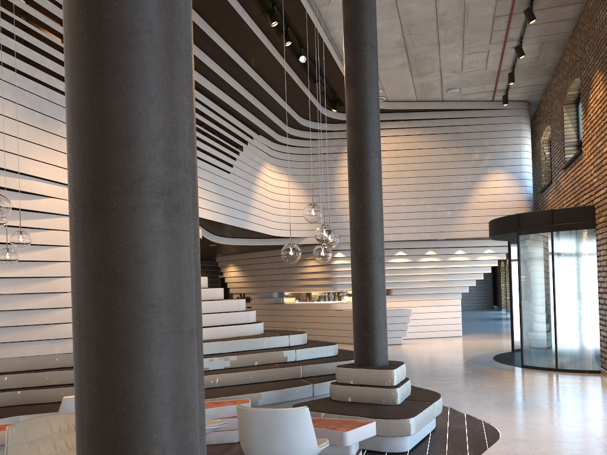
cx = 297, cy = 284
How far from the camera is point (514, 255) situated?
38.1ft

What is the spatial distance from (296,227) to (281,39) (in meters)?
5.21

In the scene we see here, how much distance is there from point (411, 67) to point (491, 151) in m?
3.63

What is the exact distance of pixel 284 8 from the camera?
8166 millimetres

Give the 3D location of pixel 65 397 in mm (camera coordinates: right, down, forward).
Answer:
(-1904, 935, 4289)

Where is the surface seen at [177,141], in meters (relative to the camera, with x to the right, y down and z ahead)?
(-0.34, -0.41, 1.49)

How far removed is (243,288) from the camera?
16.9 m

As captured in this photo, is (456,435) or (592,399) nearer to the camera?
(456,435)

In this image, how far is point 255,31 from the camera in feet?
28.0

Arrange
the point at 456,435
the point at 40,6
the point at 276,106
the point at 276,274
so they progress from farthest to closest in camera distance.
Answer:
the point at 276,274 → the point at 276,106 → the point at 40,6 → the point at 456,435

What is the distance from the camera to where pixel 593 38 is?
8384 millimetres

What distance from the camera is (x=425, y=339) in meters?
14.5

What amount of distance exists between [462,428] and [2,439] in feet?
15.1

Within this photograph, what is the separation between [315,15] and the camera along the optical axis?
877 cm

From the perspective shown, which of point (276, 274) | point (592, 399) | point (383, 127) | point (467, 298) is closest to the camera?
point (592, 399)

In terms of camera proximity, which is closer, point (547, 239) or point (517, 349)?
point (547, 239)

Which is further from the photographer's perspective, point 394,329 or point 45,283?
point 394,329

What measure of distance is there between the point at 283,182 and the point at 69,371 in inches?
334

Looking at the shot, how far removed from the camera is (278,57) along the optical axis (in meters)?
9.65

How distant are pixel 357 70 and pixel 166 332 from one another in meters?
4.97

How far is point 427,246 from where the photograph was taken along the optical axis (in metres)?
14.1

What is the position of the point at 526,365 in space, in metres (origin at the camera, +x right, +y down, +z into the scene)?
(4.08, 1.46, 9.33)

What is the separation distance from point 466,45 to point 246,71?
4277 mm
